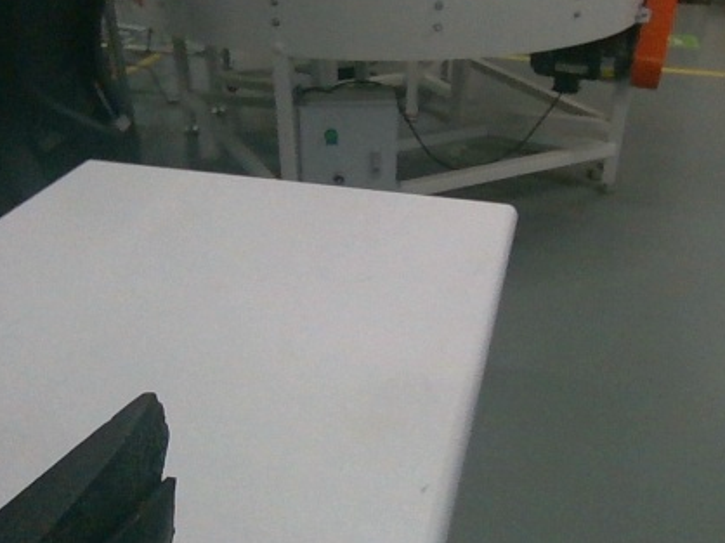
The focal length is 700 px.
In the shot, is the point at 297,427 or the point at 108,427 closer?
the point at 108,427

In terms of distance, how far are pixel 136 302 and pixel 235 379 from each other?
5.41 inches

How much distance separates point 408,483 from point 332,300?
0.196 metres

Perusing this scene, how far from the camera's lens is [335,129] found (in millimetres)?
1803

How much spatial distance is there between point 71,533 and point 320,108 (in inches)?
68.72

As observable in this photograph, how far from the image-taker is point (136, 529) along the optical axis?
0.093 meters

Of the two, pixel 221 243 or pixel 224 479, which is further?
pixel 221 243

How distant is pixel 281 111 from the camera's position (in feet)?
5.805

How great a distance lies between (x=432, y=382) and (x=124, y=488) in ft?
1.343

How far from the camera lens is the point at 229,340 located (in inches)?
21.09

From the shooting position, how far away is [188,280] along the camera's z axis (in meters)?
0.609

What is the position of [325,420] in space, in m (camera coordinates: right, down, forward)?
(-0.024, 0.097, 0.460)

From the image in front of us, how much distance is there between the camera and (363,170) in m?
1.873

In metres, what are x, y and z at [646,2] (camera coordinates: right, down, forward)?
(0.824, -0.783, 1.966)

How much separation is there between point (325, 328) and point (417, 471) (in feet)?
0.514

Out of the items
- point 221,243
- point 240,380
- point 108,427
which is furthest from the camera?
point 221,243

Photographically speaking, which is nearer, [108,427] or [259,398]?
[108,427]

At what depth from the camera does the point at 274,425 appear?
18.01 inches

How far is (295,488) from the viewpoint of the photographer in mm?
414

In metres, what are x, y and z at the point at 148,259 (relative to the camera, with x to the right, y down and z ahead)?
(-0.192, -0.011, 0.640)

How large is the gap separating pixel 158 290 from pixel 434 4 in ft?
3.987

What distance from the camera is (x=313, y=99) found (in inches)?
70.25

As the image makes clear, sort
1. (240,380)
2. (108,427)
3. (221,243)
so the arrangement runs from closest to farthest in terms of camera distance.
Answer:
(108,427) → (240,380) → (221,243)
